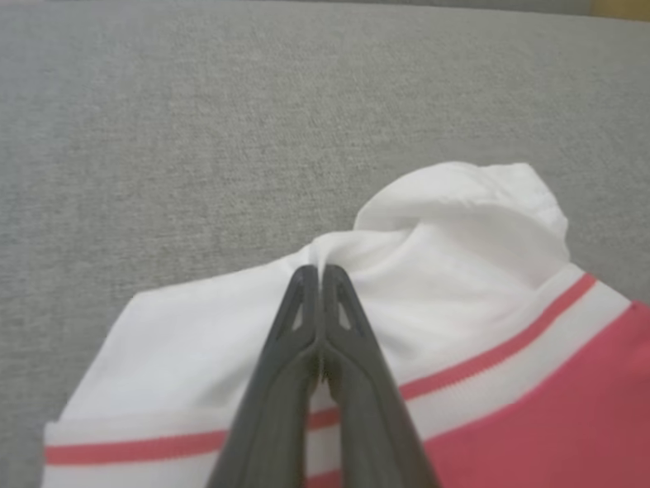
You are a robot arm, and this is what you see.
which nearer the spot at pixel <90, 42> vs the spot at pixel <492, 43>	the spot at pixel <90, 42>
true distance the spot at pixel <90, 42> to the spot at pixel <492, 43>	19.6 centimetres
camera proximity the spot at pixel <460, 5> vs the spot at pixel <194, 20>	the spot at pixel <194, 20>
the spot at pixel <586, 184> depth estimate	16.1 centimetres
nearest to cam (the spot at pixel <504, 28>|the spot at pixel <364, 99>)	the spot at pixel <364, 99>
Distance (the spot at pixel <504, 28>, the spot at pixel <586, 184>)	11.8 centimetres
